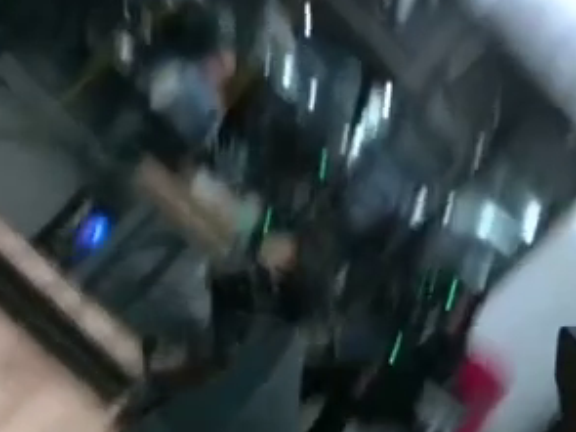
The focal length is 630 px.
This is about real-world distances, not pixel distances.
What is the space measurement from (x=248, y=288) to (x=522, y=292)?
323.5 centimetres

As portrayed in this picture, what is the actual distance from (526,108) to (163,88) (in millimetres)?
2062

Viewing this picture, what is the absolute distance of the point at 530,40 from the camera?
3303mm

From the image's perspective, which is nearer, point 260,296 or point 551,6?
point 260,296

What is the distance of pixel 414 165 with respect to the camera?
11.772 ft

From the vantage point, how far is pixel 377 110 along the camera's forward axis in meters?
3.60

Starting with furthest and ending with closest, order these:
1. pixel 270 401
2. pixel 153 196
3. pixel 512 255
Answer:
pixel 512 255 > pixel 153 196 > pixel 270 401

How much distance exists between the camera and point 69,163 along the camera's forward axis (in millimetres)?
3502

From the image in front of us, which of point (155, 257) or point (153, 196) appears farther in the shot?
point (155, 257)

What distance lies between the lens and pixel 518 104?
3.54 meters

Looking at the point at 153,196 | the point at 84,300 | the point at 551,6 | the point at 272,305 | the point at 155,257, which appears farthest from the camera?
the point at 551,6

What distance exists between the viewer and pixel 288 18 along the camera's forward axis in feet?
11.86

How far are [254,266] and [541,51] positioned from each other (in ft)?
10.34

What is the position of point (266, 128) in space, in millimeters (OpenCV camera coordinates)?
(-108, -491, 3635)

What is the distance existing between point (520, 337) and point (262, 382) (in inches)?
147.13

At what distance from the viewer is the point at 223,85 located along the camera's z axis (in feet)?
11.98

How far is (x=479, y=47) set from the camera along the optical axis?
11.601 ft

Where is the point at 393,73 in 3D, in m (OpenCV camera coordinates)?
(0.605, -0.806, 3.580)

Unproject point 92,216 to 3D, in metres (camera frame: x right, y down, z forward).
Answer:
(-0.711, 0.003, 2.443)

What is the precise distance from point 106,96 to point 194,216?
6.880 ft

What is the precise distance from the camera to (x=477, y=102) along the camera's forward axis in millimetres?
3554

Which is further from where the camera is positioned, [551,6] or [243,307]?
[551,6]

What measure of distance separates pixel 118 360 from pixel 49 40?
3373 millimetres
